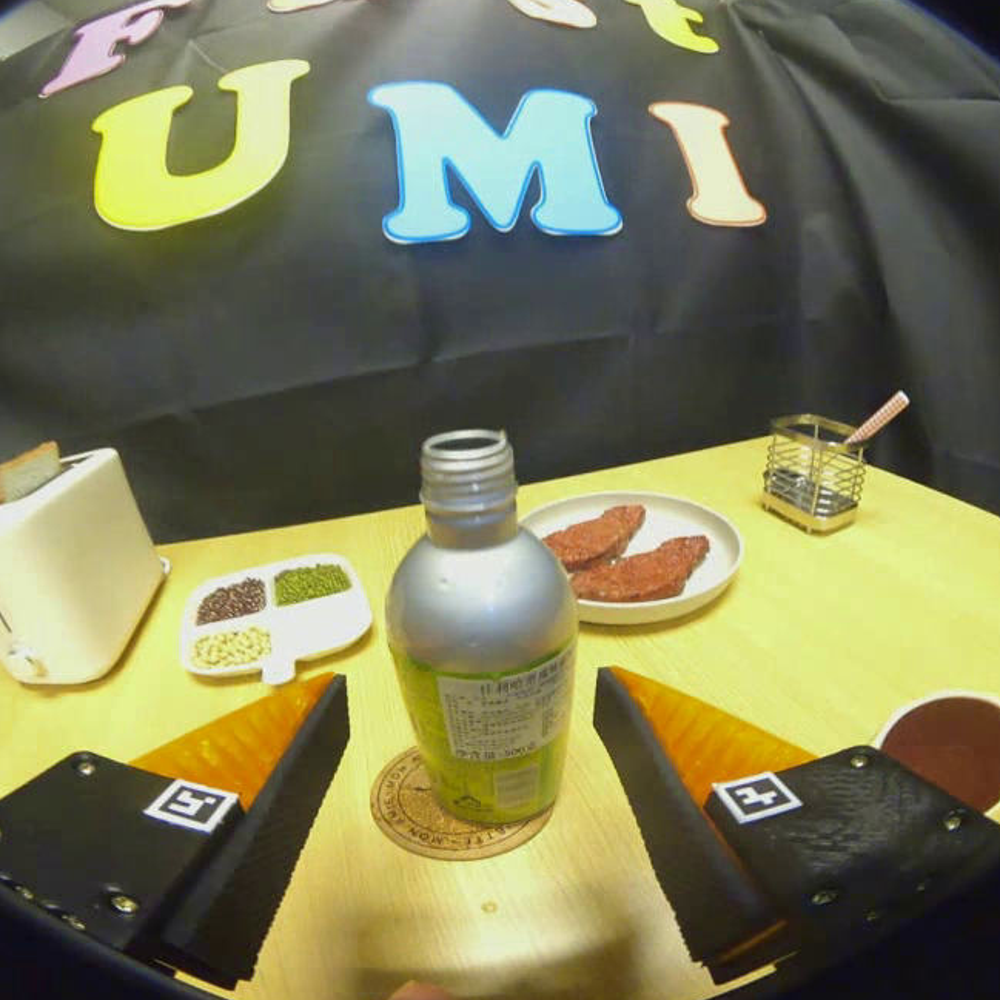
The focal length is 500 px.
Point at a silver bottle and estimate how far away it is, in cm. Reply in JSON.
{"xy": [483, 632], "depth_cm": 12.8}
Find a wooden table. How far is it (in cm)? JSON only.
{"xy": [857, 632], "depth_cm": 25.9}
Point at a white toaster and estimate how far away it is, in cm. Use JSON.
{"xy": [53, 567], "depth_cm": 24.8}
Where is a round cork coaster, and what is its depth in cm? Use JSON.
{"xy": [450, 831], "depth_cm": 17.6}
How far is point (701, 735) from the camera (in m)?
0.095
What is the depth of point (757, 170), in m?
0.610
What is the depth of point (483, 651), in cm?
12.8
